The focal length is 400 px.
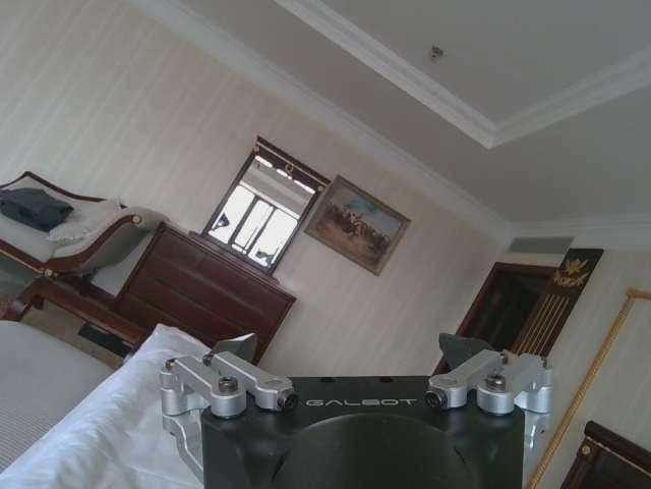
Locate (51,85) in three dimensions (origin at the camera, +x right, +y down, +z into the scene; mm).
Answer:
(-2225, -1335, 3201)

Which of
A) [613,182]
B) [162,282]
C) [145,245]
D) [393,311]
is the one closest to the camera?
[613,182]

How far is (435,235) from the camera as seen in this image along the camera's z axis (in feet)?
12.442

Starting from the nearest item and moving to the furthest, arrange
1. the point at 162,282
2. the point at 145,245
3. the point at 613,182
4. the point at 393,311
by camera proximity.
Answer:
the point at 613,182 < the point at 162,282 < the point at 145,245 < the point at 393,311

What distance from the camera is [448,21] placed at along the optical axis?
2102mm

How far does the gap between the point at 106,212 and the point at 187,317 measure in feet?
3.254

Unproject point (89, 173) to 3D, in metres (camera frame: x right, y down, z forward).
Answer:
(-1.956, -0.633, 3.266)

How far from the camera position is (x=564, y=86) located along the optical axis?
6.911 ft

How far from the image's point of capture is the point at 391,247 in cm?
371.5

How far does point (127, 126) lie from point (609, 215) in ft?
12.354

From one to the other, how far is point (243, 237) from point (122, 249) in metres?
0.940

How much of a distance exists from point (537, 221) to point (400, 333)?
5.186 feet

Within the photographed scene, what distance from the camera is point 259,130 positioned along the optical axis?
3.501 meters

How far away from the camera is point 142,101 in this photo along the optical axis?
3.328 m

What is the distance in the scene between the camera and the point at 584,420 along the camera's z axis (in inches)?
86.69

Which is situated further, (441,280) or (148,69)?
(441,280)

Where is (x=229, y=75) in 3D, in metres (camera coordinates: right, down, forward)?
(-0.848, -1.508, 3.445)

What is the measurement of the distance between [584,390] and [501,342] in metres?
1.431

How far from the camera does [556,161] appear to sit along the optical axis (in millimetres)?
2544

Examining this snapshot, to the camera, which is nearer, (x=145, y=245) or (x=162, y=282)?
(x=162, y=282)

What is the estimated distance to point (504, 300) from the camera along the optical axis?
3.735 m

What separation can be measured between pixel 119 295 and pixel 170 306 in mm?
363

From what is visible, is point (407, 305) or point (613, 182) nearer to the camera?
point (613, 182)
